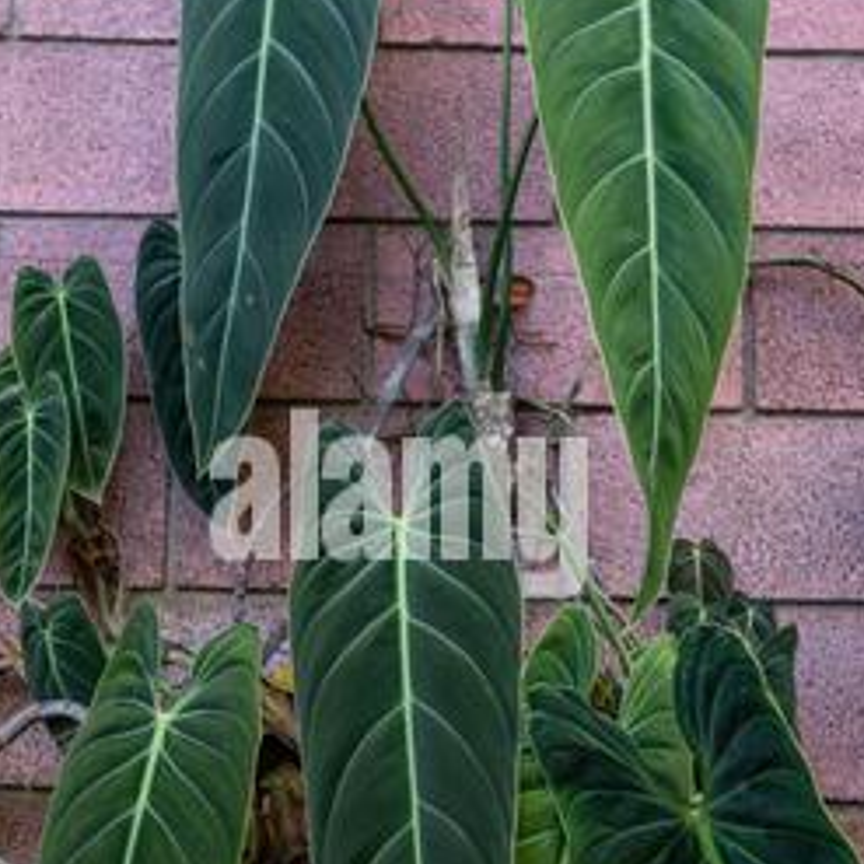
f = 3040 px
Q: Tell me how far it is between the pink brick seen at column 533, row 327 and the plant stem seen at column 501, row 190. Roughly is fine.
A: About 16 centimeters, straight-line.
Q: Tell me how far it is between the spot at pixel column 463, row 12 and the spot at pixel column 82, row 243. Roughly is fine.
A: About 50 centimeters, straight-line.
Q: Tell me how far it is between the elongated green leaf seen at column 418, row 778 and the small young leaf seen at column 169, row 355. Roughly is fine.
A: About 90 centimeters, straight-line.
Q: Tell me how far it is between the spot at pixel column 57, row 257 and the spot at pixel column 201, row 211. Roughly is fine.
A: About 60 centimeters, straight-line.
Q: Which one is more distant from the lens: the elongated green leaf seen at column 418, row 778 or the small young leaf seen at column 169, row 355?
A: The small young leaf, I'd say.
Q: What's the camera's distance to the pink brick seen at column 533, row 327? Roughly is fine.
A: Its depth is about 340 centimeters.
